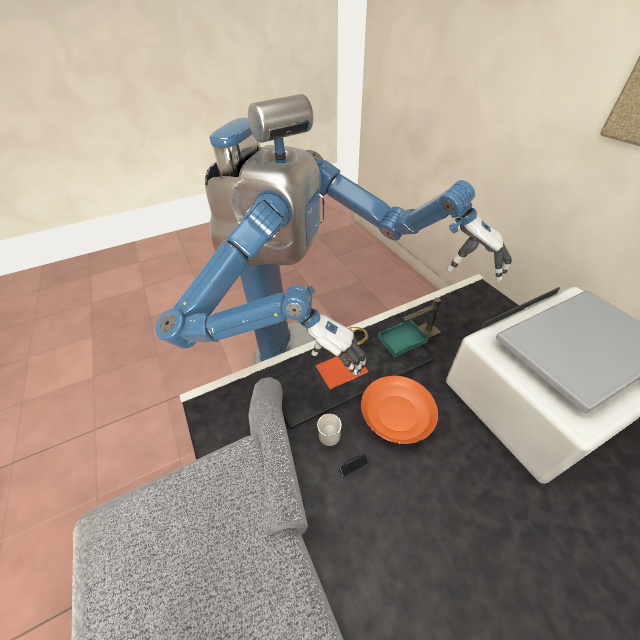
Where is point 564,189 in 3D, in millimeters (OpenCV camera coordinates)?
(1304, -696, 1769)

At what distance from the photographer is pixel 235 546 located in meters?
0.841

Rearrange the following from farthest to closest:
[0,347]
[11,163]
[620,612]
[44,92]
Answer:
[11,163] > [44,92] > [0,347] > [620,612]

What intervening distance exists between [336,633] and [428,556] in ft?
1.150

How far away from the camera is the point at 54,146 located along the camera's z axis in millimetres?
3469

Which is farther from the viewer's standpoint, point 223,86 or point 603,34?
point 223,86

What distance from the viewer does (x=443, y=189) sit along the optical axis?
8.270 feet

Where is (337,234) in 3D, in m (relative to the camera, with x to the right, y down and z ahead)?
(0.192, -0.936, 3.632)

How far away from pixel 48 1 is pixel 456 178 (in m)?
3.774

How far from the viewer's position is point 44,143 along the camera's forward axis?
3419 millimetres

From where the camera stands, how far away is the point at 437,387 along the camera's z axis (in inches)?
52.88

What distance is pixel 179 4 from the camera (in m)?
3.232

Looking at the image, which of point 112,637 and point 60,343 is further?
point 60,343

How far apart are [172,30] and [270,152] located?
329.5 centimetres

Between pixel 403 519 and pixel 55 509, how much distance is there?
1.892 m

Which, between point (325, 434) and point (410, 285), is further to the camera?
point (410, 285)

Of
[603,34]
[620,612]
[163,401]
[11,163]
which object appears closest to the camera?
[620,612]

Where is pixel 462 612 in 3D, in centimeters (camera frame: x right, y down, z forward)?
(37.2, 76.4, 86.7)

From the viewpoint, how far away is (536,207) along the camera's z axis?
6.351 feet

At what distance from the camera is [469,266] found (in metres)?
2.554

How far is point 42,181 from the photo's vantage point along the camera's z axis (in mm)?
3605

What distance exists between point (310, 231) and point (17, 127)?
3.789 metres

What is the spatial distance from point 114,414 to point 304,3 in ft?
14.884
